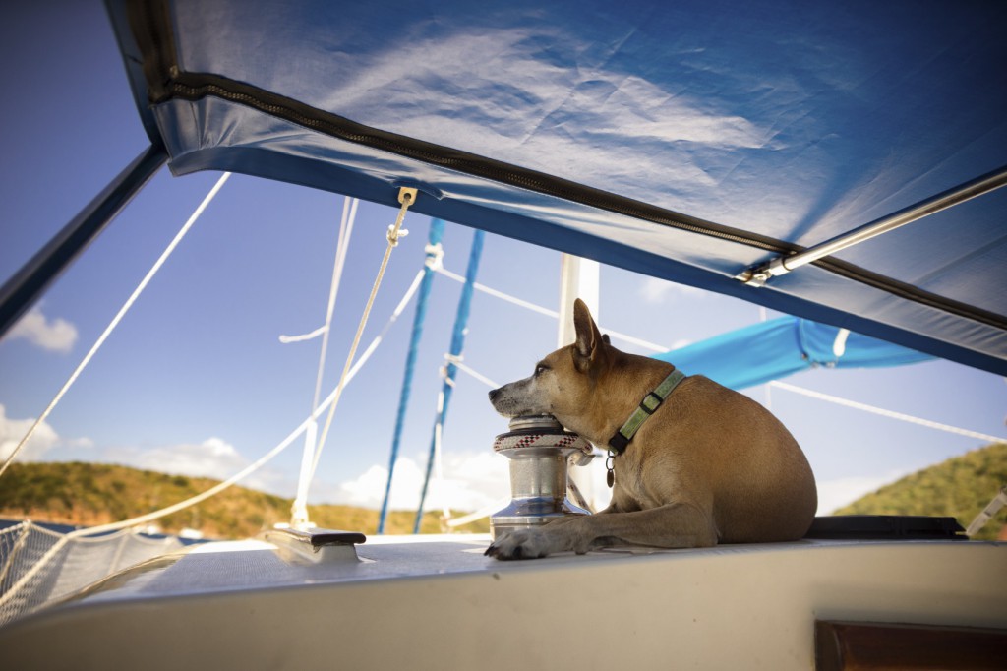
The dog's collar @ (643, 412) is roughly 0.024 meters across.
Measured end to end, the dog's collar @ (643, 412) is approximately 0.174 meters.
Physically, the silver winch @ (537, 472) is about 0.151 meters in length.
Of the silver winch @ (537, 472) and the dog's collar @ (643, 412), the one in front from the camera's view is the silver winch.
